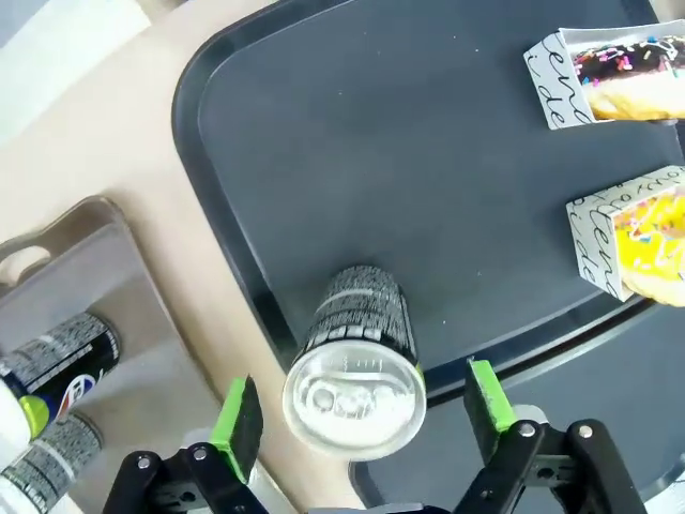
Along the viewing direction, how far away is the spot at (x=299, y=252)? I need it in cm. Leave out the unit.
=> 23.7
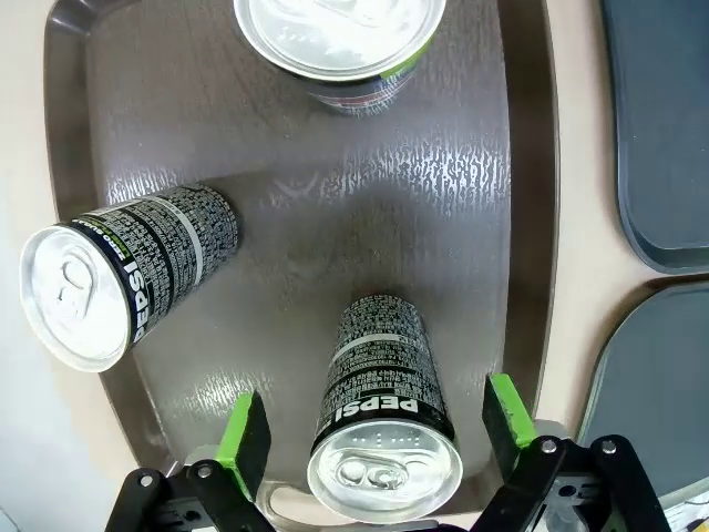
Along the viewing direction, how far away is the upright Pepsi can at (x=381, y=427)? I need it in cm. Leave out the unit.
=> 11.6
